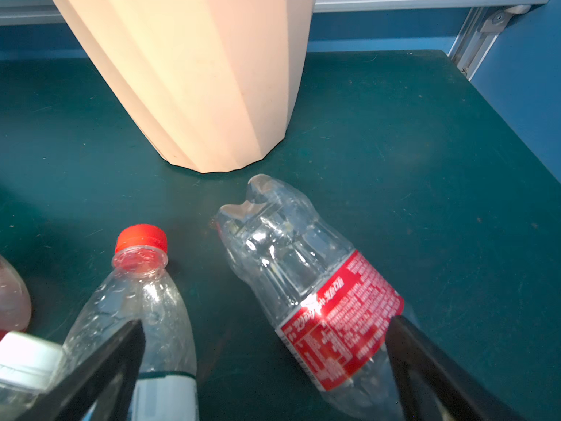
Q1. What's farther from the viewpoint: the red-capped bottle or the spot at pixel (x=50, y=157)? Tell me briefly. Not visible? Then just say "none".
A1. The spot at pixel (x=50, y=157) is deeper.

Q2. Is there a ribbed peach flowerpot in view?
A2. Yes

